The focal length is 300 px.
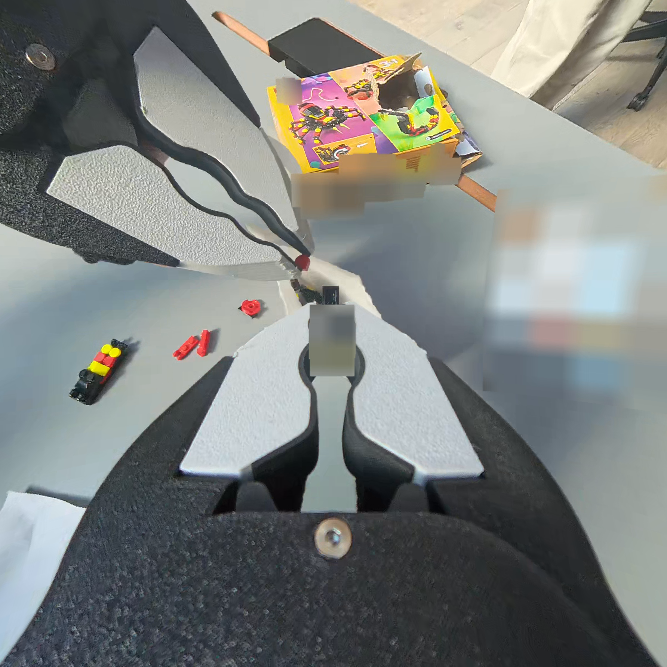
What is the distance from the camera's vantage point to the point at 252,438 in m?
0.07

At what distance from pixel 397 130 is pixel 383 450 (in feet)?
1.04

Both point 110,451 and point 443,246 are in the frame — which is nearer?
point 110,451

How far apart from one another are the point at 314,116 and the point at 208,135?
237mm

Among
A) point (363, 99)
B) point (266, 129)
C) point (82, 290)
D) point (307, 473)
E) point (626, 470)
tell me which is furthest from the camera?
point (266, 129)

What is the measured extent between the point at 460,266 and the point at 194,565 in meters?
0.30

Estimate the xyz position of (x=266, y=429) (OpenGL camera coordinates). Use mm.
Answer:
(-15, -23, -71)

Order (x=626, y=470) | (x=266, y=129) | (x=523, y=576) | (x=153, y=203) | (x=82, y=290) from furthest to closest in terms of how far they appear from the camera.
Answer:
(x=266, y=129) → (x=82, y=290) → (x=626, y=470) → (x=153, y=203) → (x=523, y=576)

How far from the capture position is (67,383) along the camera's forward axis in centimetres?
25.1

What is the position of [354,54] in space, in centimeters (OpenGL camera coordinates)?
(3.1, 38.2, -40.9)

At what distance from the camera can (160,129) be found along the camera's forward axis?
4.04 inches

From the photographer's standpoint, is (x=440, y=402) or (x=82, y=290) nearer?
(x=440, y=402)

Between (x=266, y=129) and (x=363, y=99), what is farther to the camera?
(x=266, y=129)

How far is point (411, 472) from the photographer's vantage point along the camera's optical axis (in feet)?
0.21

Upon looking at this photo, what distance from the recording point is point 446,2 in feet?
5.82

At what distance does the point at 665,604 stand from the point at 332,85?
500 millimetres

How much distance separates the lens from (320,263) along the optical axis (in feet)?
0.62

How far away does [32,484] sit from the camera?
0.733 feet

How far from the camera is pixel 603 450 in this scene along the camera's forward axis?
0.746ft

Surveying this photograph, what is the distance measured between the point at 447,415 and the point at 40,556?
0.29m

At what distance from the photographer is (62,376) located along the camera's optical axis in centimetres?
25.3

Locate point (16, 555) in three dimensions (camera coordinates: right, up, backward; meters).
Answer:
(-0.211, -0.148, -0.203)

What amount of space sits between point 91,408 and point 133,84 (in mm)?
239
